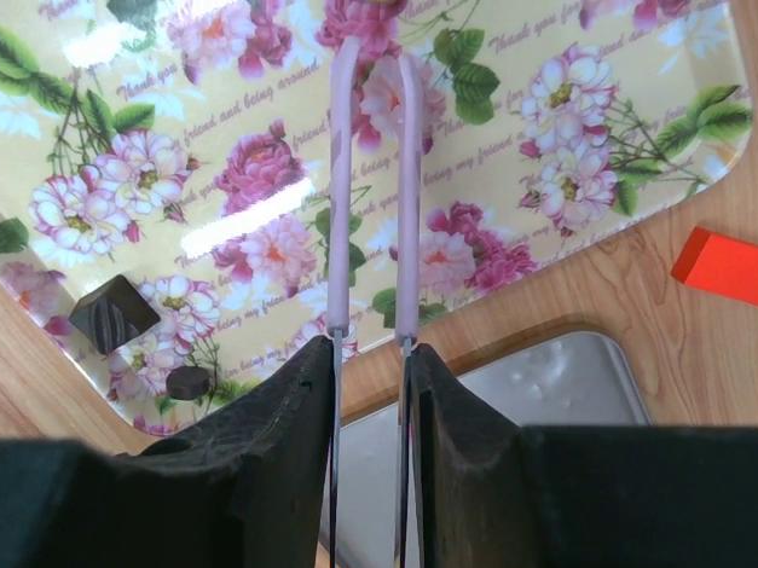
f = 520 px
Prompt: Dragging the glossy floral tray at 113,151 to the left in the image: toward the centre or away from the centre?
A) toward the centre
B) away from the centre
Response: B) away from the centre

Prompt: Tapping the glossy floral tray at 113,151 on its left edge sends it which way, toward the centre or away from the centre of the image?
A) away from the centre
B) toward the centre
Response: B) toward the centre

